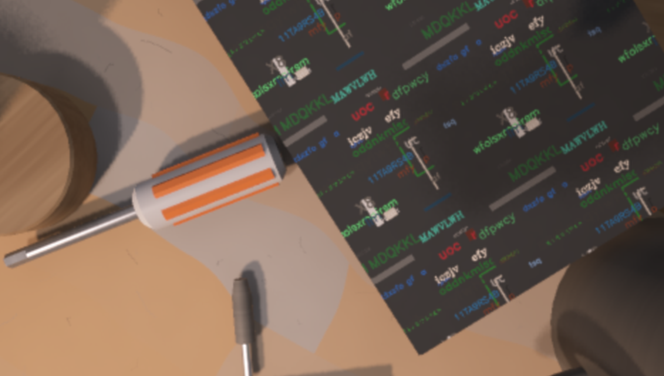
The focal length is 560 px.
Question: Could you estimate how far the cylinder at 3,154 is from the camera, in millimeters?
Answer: 205 mm

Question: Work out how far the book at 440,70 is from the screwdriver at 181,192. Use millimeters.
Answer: 105 mm

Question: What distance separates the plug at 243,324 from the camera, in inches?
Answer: 8.9 in

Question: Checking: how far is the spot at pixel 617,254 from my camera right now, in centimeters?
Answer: 21.4 cm

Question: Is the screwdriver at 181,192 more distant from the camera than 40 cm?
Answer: no

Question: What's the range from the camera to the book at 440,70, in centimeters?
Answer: 20.4 cm

